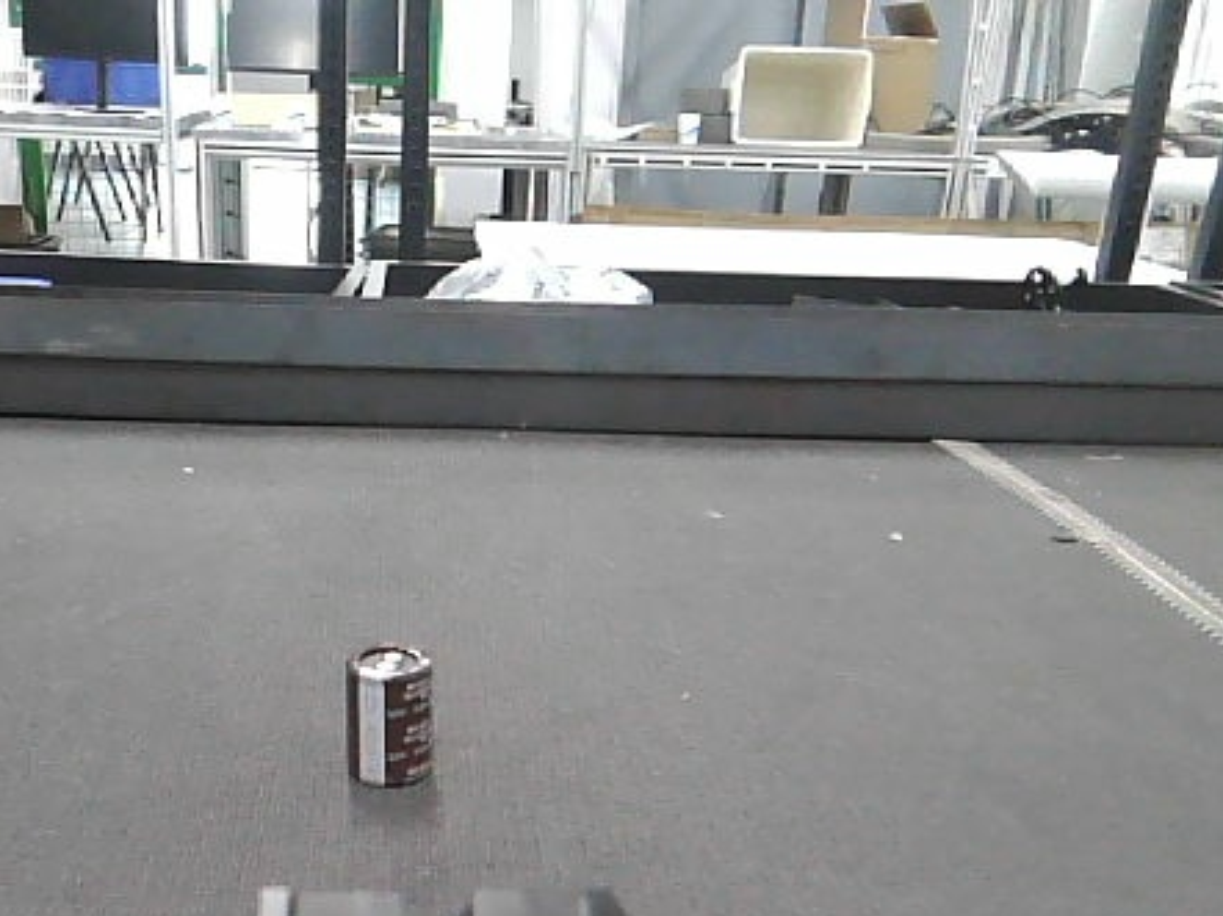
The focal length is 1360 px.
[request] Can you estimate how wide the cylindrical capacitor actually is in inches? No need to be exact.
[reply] Close to 1 inch.
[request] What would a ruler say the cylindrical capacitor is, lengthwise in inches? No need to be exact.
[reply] I'd put the cylindrical capacitor at 2 inches.
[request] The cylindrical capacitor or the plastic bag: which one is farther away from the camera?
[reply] The farther one is the plastic bag.
